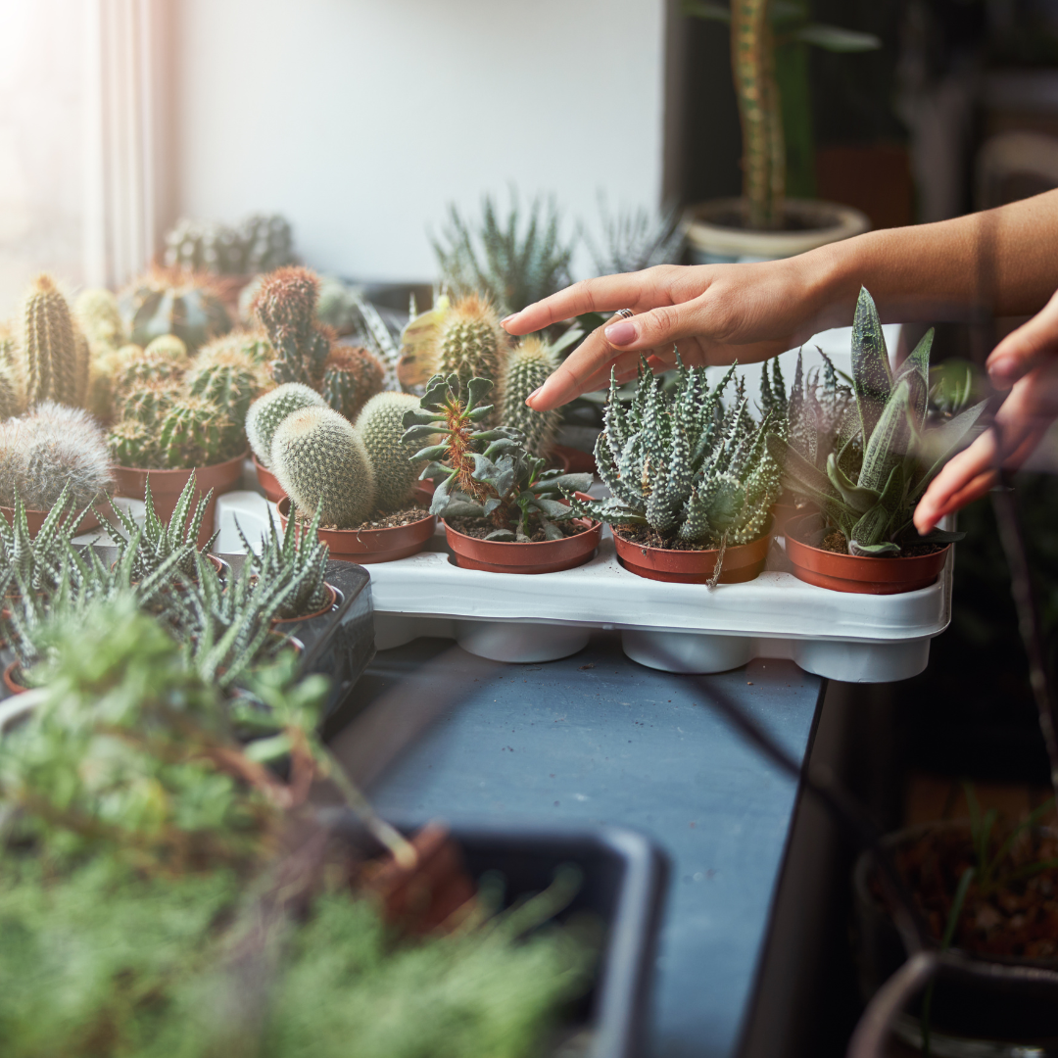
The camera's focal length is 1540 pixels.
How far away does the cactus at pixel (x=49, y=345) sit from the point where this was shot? About 99.2 cm from the camera.
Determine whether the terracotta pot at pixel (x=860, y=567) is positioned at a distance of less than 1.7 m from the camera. Yes.
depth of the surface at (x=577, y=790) Depth: 77.1 cm.
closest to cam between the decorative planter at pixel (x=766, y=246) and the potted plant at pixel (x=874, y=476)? The potted plant, it seems.
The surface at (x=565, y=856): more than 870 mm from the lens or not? No.
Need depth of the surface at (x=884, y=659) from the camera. Looks like 84.6 cm.
